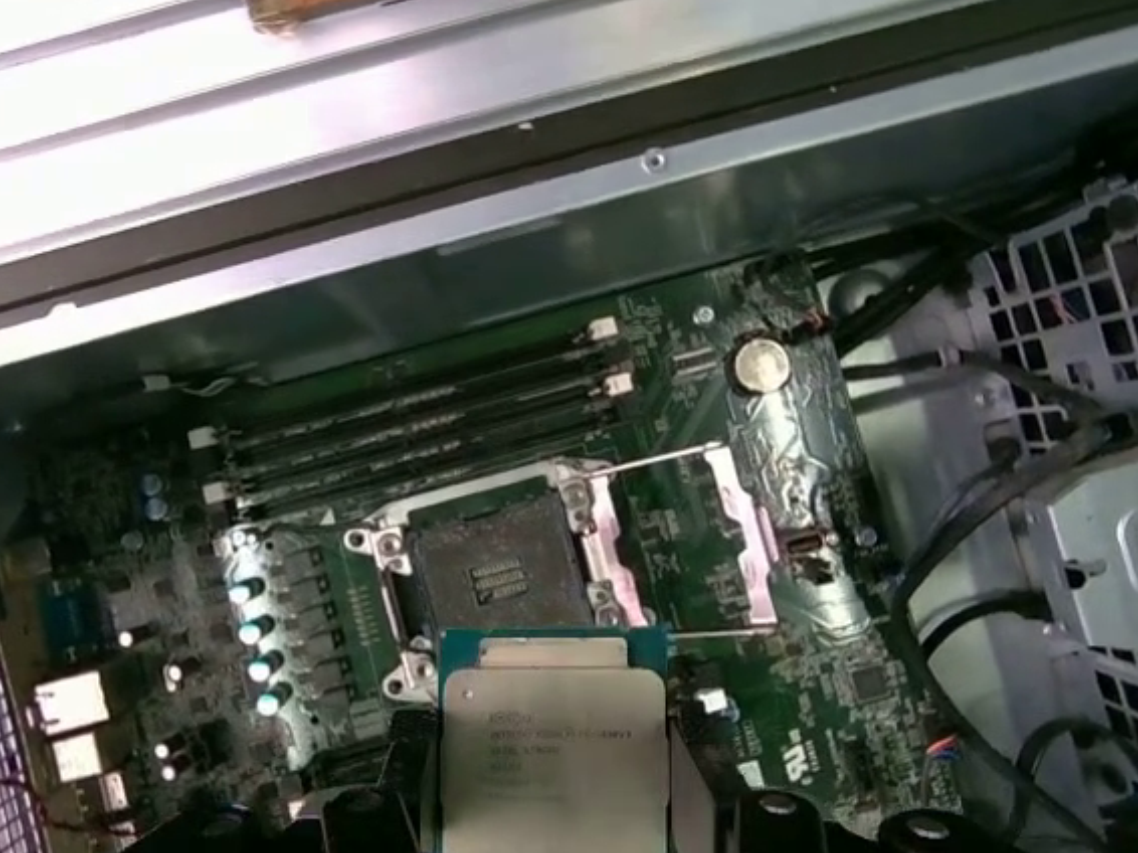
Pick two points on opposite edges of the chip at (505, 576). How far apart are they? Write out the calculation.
Physical size ~ 5.6 cm
Endpoints: (427, 598), (576, 557)
Apparent size = sqrt((576 - 427)**2 + (598 - 557)**2) = 155 px
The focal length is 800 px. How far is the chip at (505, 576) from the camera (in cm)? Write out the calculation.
Distance = focal length * physical size / apparent size = 800 * 5.6 / 155 = 28.9 cm
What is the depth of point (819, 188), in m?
0.22
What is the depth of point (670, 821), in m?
0.15
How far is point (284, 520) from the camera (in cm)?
29.6
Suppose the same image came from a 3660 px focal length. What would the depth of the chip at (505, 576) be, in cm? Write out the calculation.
Distance = focal length * physical size / apparent size = 3660 * 5.6 / 155 = 132.2 cm
